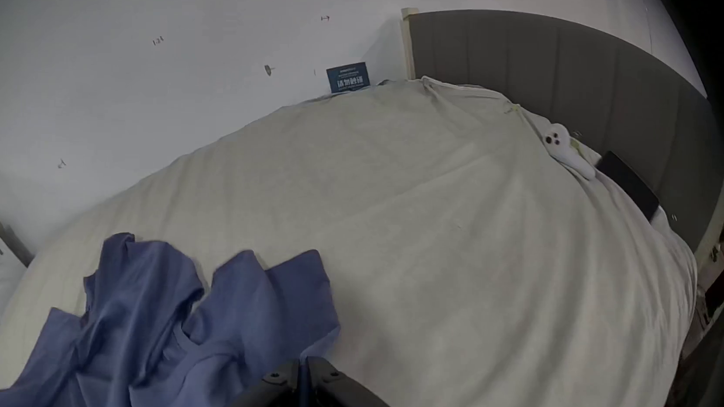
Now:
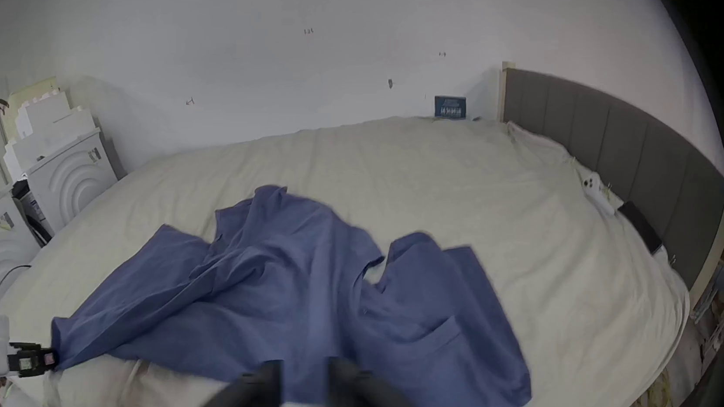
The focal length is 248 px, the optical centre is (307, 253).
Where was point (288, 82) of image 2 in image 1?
[151, 107]
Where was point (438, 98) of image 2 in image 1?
[331, 71]
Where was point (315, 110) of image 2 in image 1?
[189, 130]
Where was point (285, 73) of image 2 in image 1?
[145, 98]
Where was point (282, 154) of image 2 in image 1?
[144, 210]
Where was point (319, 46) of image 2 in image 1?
[174, 54]
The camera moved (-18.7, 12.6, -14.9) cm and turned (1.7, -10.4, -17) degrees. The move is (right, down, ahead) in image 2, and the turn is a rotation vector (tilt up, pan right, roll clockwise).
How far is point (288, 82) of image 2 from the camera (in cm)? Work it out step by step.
Same point in image 1: (151, 107)
Lens distortion: too large to triangulate
Estimated depth ~ 97.3 cm
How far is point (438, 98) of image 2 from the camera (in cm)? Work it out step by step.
Same point in image 1: (331, 71)
Lens distortion: too large to triangulate
Estimated depth ~ 94.8 cm
